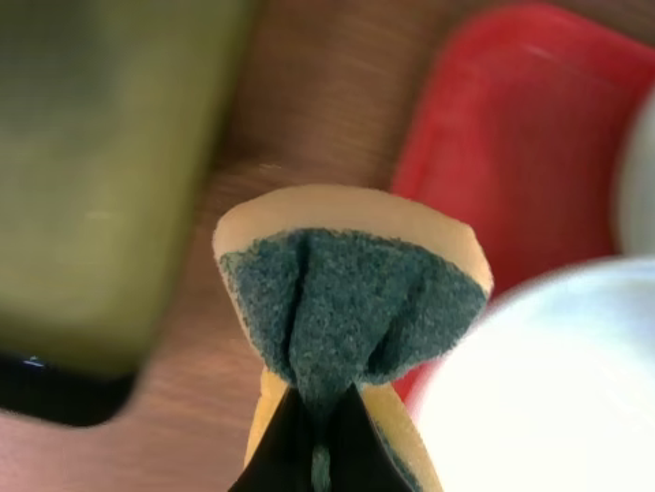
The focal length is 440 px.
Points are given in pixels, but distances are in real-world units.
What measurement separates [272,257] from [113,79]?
0.175 metres

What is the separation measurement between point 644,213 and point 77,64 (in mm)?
294

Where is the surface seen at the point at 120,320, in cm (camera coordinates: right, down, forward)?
(-10.1, 3.6, 21.5)

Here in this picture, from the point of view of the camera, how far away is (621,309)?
17.2cm

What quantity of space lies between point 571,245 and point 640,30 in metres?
0.121

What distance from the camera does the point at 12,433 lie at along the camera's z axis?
0.217 metres

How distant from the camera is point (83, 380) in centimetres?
21.1

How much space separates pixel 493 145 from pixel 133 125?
179 mm

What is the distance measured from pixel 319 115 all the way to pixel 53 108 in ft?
0.409

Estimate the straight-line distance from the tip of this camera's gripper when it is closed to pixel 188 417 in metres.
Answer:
0.157

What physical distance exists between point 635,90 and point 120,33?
0.264 m

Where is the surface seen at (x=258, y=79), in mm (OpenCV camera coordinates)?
(-34, -81, 217)

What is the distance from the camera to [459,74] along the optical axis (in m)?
0.223

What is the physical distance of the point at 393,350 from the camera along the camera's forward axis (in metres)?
0.086

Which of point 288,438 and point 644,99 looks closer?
point 288,438

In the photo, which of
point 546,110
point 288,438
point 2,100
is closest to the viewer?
point 288,438

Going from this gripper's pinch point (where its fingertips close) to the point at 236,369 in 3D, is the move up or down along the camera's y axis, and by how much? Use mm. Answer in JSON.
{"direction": "down", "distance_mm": 29}

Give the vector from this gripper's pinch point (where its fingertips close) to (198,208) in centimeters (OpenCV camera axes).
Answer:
(-6.2, -5.2, 12.2)

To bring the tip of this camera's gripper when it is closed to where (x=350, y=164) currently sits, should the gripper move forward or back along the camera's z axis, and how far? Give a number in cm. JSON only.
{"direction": "forward", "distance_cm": 13.0}

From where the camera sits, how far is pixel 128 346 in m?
0.216

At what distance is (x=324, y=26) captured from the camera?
21.8 cm

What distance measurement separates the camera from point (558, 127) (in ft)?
0.765

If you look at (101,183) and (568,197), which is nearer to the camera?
(101,183)

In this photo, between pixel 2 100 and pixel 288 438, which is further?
pixel 2 100

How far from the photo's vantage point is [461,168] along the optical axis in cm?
22.9

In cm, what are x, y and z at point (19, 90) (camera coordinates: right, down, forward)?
(-14.2, -7.1, 20.1)

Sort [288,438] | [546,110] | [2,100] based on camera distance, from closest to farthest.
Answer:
[288,438] → [2,100] → [546,110]
